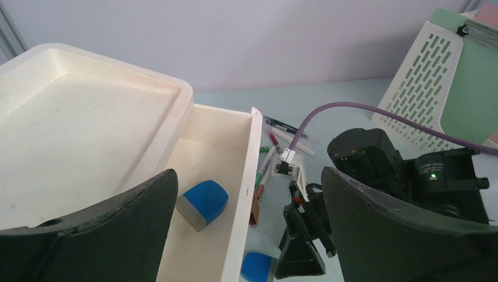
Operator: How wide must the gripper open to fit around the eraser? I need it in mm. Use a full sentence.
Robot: The true width of the eraser is 56mm.
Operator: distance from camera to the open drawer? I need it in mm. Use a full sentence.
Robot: From the viewpoint of this photo, the open drawer is 356mm away.
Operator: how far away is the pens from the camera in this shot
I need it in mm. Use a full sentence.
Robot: The pens has a depth from the camera of 556mm.
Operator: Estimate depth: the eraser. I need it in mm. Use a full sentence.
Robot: The z-distance from the camera to the eraser is 285mm.
